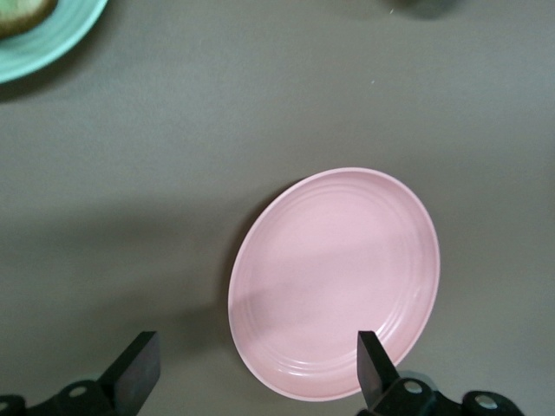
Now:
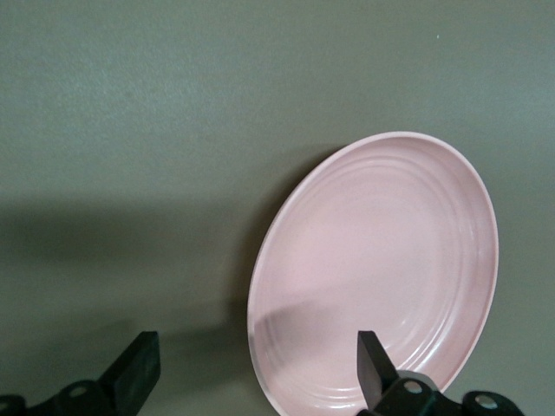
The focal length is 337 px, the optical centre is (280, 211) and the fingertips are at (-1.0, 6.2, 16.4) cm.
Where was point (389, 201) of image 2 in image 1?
[343, 215]
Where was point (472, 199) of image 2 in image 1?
[413, 213]
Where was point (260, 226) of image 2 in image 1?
[237, 235]
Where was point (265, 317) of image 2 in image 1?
[242, 298]
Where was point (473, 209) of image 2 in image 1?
[415, 220]
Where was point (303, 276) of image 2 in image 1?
[274, 269]
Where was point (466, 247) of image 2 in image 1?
[413, 249]
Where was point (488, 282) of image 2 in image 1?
[433, 278]
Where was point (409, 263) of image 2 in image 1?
[365, 261]
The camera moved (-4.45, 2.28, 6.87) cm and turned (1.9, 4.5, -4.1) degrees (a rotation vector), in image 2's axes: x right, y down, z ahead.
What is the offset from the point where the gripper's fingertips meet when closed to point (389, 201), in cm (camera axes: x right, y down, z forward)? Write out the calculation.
Match in image 1: (343, 215)
Lens distortion: small
Without the rotation = (343, 215) rotated by (-1.9, -4.5, 4.1) degrees = (315, 230)
Disparity in x = 315 - 389 = -74 px
Pixels from centre = 315 - 280 = 35 px
Depth = (focal length × move right - pixels from centre × move ahead) / disparity = (337 × (-4.45) - 35 × 6.87) / (-74) = (-1499.65 - 240.45) / (-74) = -1740.1 / (-74) = 23.5 cm
Right of the camera = (x - centre x) × depth / focal length = (389 - 280) × 23.5 / 337 = 7.6 cm
Down from the camera = (y - centre y) × depth / focal length = (201 - 211) × 23.5 / 337 = -0.7 cm
From the fingertips = (right, down, depth) - fingertips = (7.6, -0.7, 23.5) - (-1.0, 6.2, 16.4) = (8.6, -6.9, 7.1) cm
Would the fingertips close on that exact spot? no
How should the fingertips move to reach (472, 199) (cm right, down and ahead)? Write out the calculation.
Match in image 1: (413, 213)
Lens distortion: small
Without the rotation = (413, 213) rotated by (-1.9, -4.5, 4.1) degrees = (383, 232)
Disparity in x = 383 - 472 = -89 px
Pixels from centre = 383 - 280 = 103 px
Depth = (focal length × move right - pixels from centre × move ahead) / disparity = (337 × (-4.45) - 103 × 6.87) / (-89) = (-1499.65 - 707.61) / (-89) = -2207.26 / (-89) = 24.8 cm
Right of the camera ≈ 14.3 cm
Down from the camera ≈ -0.9 cm
From the fingertips = (right, down, depth) - fingertips = (14.3, -0.9, 24.8) - (-1.0, 6.2, 16.4) = (15.3, -7.1, 8.4) cm
Would the fingertips close on that exact spot? no
